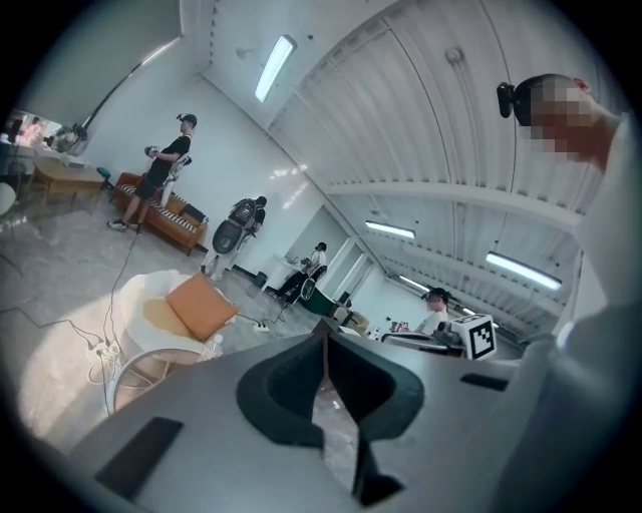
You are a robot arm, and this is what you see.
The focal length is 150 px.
<question>Which of the two, point x=242, y=335 or point x=209, y=302, is further from the camera?</question>
<answer>Point x=242, y=335</answer>
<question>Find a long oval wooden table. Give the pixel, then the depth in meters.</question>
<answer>Long oval wooden table not found</answer>
<question>Depth estimate for the container seen at x=211, y=345, please.</question>
<answer>0.49m</answer>
<question>Does point x=291, y=325 sit beyond the 1m mark from the camera? Write 1 for yes and 0 for no.</question>
<answer>1</answer>
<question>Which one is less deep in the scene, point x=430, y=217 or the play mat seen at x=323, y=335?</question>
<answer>Not in view</answer>
